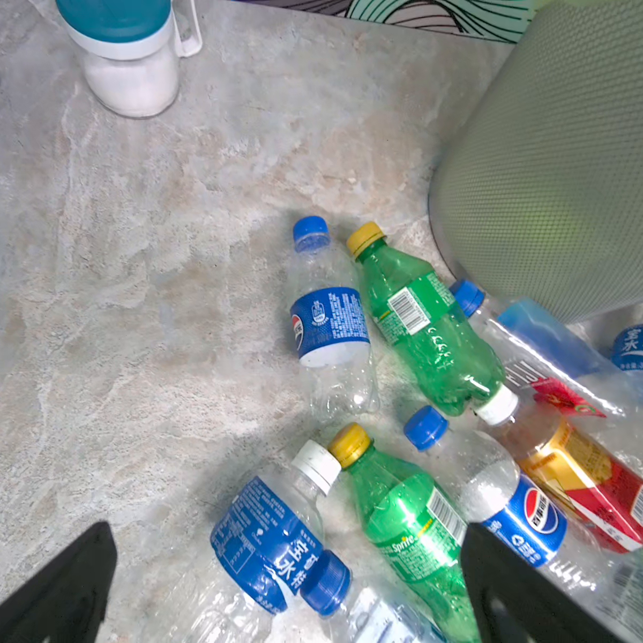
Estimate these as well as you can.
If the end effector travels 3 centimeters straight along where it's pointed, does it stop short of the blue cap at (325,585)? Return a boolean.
true
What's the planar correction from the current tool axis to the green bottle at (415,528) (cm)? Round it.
8 centimeters to the right; 12 centimeters down
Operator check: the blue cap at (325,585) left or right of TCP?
right
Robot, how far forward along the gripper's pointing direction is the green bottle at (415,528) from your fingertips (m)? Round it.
about 0.09 meters
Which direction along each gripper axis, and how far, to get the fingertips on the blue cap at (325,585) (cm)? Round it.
3 centimeters to the right; 15 centimeters down; 8 centimeters forward
